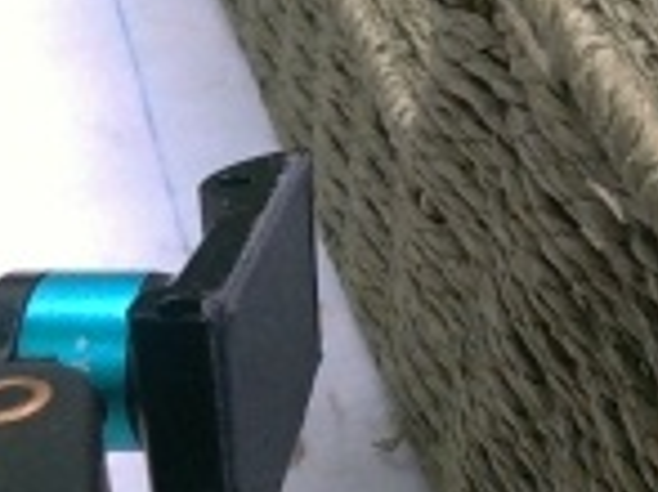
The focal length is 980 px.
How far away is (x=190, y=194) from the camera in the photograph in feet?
0.76

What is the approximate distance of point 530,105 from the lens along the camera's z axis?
0.10 meters

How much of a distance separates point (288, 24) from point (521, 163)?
10.9cm

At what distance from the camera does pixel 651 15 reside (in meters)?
0.26

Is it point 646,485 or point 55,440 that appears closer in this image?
point 55,440

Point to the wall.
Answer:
(561, 351)

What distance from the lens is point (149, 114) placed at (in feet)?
0.82

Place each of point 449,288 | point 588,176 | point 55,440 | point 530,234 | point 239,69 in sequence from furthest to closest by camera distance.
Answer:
1. point 239,69
2. point 449,288
3. point 530,234
4. point 588,176
5. point 55,440

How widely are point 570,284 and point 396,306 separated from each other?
0.243 feet

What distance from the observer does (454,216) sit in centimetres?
14.1

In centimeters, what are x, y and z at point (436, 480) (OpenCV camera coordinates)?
(2.1, 4.4, 18.2)

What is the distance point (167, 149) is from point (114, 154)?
0.043 feet

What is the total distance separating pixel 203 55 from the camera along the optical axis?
259mm

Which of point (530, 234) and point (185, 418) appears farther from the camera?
point (530, 234)

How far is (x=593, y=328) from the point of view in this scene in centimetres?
10.4

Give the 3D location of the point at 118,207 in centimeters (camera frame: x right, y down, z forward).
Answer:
(-4.7, -0.9, 23.2)

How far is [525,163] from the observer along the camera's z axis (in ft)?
0.36

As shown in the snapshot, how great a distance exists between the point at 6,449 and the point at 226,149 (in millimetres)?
174
